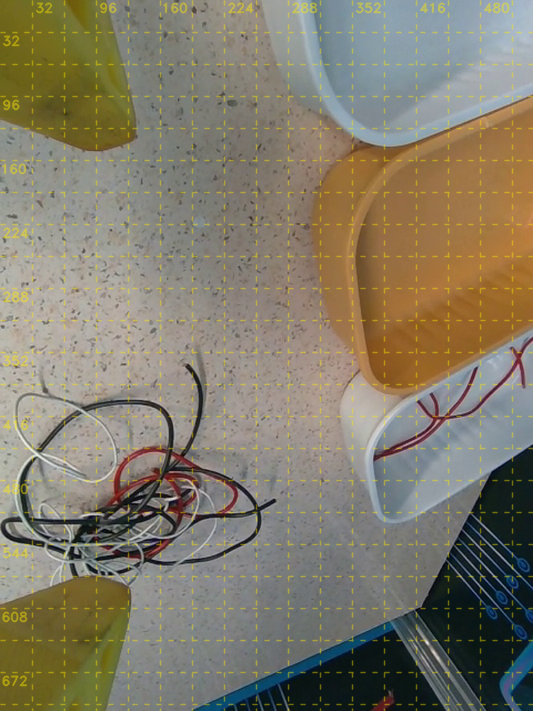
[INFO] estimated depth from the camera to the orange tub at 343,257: 225 millimetres
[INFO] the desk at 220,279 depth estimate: 272 millimetres
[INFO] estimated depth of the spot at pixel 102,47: 75 millimetres
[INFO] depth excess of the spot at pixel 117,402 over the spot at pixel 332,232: 37 millimetres
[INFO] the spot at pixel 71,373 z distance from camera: 263 millimetres
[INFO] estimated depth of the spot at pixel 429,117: 208 millimetres
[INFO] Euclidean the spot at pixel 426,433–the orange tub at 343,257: 280 millimetres
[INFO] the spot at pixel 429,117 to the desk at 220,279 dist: 143 millimetres
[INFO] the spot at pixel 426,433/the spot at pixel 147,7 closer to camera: the spot at pixel 147,7
